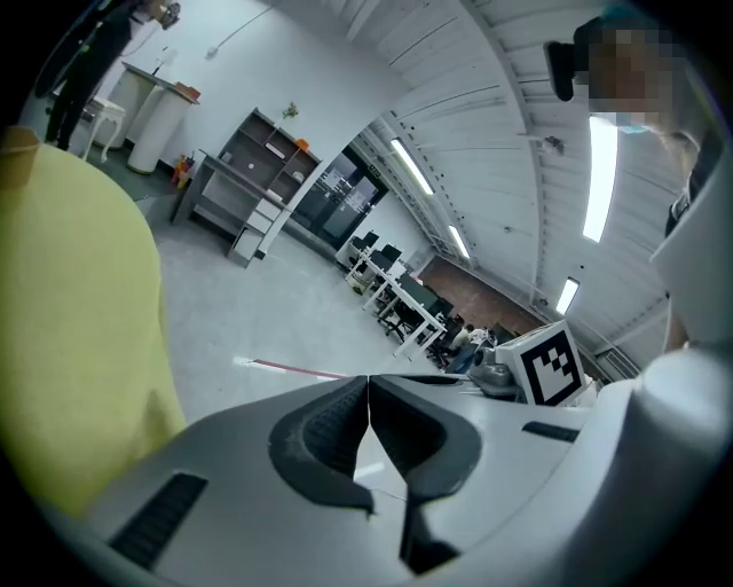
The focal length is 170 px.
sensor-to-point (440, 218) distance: 13 feet
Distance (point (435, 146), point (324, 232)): 10 feet
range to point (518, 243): 8 feet
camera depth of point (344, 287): 11 feet
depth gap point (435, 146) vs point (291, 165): 2 feet
